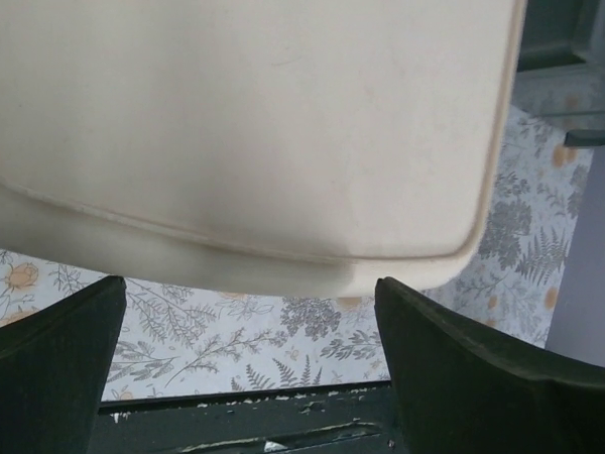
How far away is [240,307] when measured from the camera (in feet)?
1.319

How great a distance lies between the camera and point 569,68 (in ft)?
1.342

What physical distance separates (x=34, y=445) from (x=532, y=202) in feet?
2.378

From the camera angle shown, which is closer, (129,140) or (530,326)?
(129,140)

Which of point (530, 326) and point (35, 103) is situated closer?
point (35, 103)

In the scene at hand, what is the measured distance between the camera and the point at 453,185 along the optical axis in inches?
8.48

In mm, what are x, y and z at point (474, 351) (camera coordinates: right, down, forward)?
(33, 24, 88)

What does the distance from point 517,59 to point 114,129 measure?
0.413m

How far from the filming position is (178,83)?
0.458ft

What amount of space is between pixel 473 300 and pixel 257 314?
1.168 feet

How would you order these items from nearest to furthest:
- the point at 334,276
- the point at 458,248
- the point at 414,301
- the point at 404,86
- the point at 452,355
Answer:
the point at 452,355 < the point at 414,301 < the point at 334,276 < the point at 404,86 < the point at 458,248

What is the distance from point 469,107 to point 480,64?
0.022 metres

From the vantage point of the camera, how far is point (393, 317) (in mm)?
133

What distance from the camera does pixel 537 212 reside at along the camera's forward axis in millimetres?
697

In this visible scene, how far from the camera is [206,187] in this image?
0.148 m

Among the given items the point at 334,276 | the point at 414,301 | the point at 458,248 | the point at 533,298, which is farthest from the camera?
the point at 533,298

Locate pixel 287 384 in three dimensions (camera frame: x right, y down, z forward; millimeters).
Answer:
(-16, 165, 452)

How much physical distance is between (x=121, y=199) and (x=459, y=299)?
0.561 m

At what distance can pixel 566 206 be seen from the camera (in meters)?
0.749

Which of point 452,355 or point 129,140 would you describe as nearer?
point 452,355

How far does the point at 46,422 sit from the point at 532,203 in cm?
72.1

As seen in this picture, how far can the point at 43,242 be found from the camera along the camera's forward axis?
0.118m

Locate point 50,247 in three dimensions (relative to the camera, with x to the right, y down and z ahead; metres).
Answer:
(-0.073, 0.006, 0.119)
